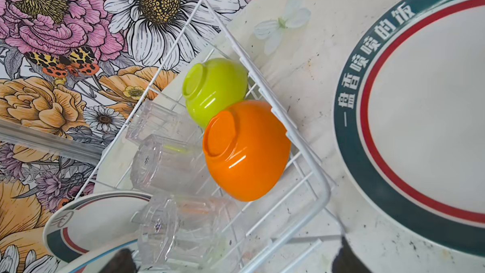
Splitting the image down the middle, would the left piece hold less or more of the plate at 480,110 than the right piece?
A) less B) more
A
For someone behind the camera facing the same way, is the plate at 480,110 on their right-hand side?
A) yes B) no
A
